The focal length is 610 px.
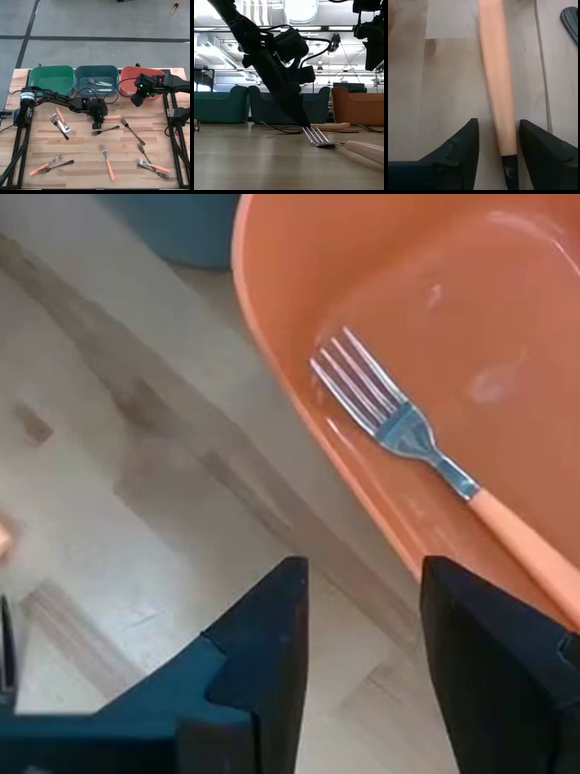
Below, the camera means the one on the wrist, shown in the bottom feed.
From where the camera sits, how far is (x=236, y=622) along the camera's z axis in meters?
0.08

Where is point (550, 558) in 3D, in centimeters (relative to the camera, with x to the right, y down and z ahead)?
(11.4, 3.3, 26.4)

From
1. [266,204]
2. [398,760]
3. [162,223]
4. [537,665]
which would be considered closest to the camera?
[537,665]

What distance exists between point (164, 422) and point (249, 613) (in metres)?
0.21

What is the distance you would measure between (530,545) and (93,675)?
196 millimetres

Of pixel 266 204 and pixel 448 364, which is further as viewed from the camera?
pixel 448 364

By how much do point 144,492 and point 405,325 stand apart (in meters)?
0.14

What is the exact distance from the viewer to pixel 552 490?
0.895ft

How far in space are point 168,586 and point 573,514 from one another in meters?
0.18

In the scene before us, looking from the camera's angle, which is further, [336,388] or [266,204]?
[336,388]

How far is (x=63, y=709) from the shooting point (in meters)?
0.26

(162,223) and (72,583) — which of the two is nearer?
(162,223)

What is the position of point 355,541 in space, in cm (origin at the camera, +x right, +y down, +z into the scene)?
(2.9, 2.5, 27.4)

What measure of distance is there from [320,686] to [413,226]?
199 mm

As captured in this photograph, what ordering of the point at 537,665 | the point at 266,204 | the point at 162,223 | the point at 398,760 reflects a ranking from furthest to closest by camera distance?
the point at 398,760 → the point at 162,223 → the point at 266,204 → the point at 537,665

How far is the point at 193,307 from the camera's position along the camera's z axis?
283 millimetres

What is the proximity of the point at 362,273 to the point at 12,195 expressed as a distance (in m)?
0.16

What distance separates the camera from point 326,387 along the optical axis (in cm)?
27.4

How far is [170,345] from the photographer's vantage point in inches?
11.06

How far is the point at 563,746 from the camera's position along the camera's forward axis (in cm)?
6.1

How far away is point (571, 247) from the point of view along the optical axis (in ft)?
0.93

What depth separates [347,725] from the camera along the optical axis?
265 mm

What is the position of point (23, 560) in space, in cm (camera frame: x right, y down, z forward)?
(-11.4, 3.3, 27.0)
